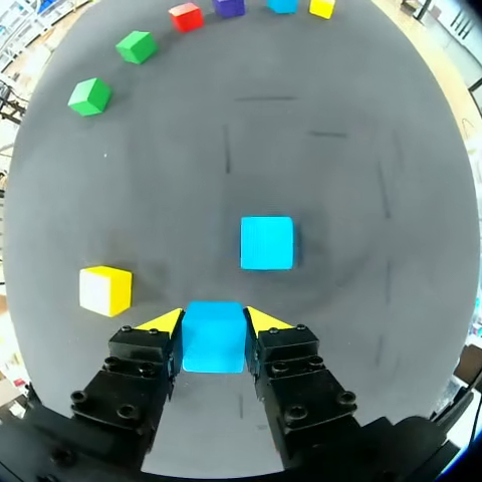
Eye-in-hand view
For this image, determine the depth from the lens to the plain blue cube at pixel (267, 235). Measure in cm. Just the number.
11.6
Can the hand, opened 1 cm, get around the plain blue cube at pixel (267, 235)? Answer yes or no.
No.
